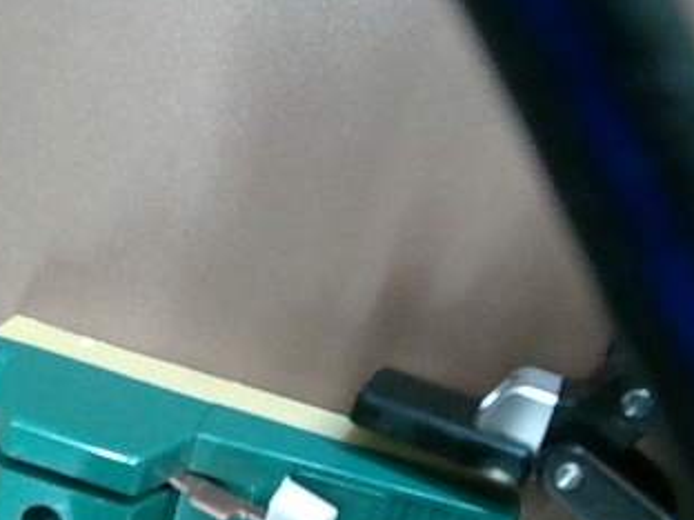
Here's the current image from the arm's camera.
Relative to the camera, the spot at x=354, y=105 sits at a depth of 18.2 cm.
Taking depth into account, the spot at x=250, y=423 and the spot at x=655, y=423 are 7.6 cm apart.
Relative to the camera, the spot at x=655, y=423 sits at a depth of 15.7 cm.
